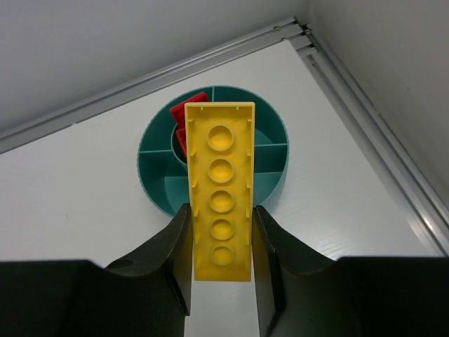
### how wide the yellow plate near <221, 137> is?
3.0 cm.

### Work out how far the teal divided dish near <270, 179> is from the camera's viewpoint.
31.5 cm.

### From this vantage point, how far off is the yellow plate near <221, 137>?
12.9 cm.

### How far is it from the teal divided dish near <270, 179> over to the desk near <84, 203>?
24.9 cm.

